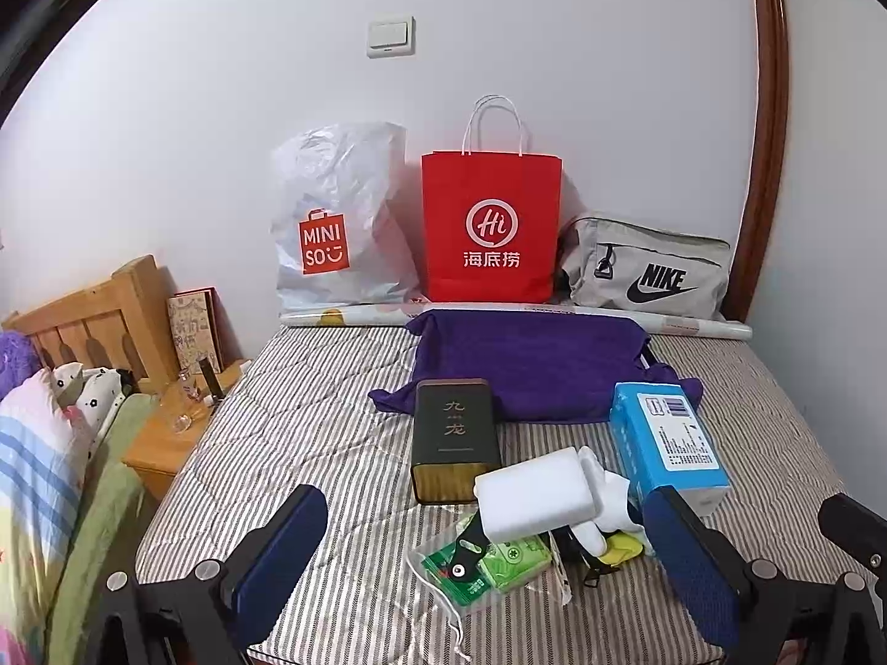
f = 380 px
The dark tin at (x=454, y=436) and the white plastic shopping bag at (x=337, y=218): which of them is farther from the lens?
white plastic shopping bag
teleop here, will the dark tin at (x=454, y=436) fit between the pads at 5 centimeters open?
No.
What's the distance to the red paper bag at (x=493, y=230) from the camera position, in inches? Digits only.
24
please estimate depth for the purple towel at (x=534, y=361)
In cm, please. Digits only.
54
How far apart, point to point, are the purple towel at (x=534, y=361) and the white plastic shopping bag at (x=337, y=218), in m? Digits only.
0.38
